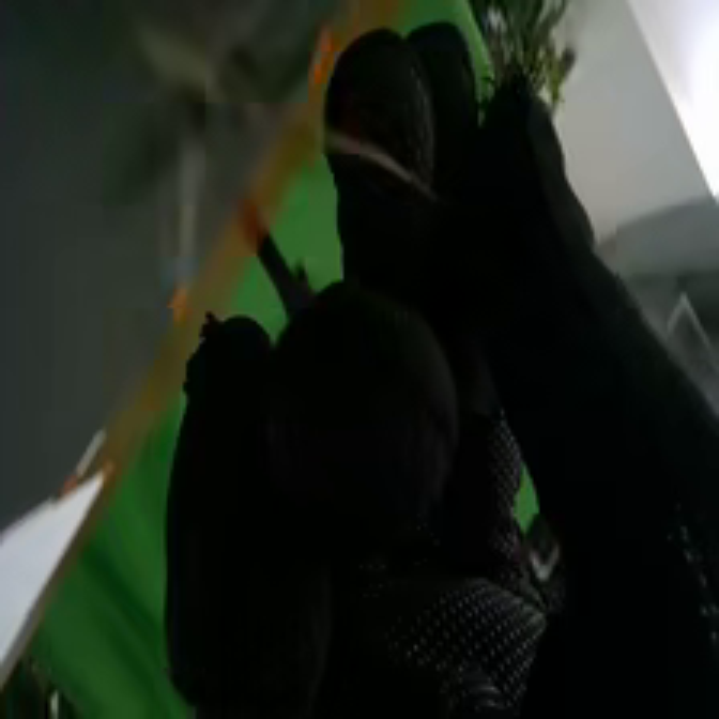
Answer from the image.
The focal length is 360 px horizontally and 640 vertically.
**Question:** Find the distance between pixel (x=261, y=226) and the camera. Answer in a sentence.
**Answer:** That's 0.410 metres.

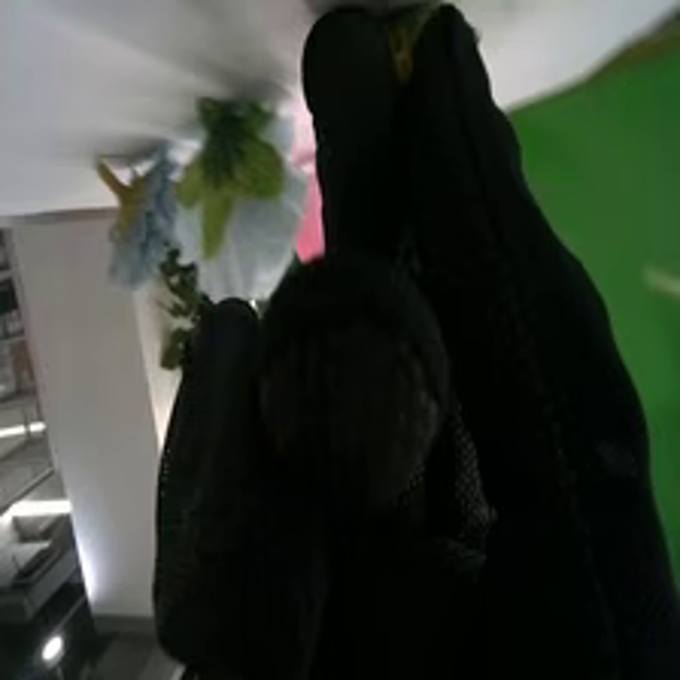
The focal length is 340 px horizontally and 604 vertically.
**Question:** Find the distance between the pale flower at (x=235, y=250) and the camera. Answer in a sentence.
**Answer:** That's 0.111 metres.

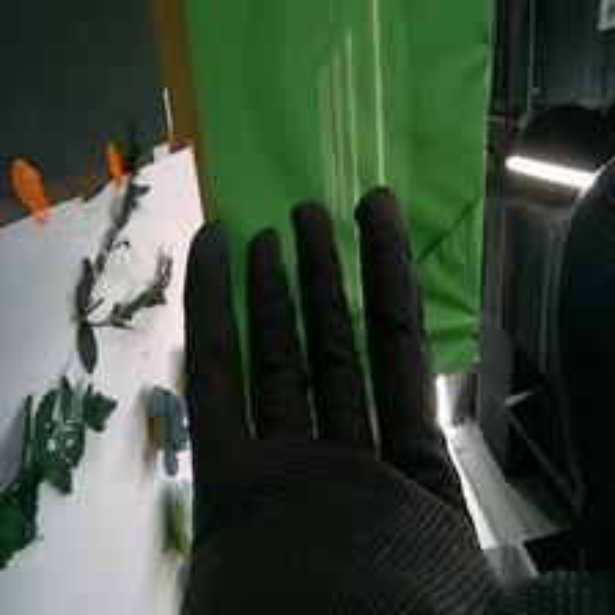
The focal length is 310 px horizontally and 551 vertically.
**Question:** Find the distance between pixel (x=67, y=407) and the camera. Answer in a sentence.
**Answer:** That's 0.194 metres.

